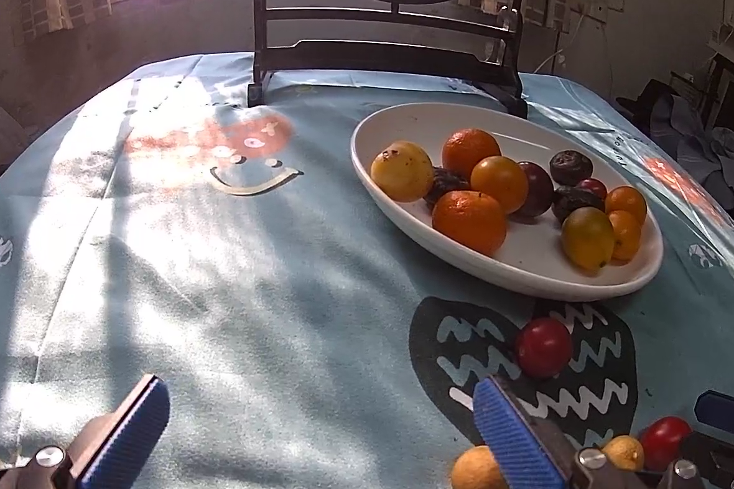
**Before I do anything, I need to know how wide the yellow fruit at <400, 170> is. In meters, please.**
Approximately 0.035 m.

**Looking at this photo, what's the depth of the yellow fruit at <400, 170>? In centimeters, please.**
Approximately 21.0 cm.

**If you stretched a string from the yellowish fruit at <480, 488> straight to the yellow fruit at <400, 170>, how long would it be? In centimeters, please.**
Approximately 16.7 cm.

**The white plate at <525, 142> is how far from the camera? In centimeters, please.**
Approximately 33.0 cm.

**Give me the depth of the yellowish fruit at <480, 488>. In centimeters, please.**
Approximately 11.3 cm.

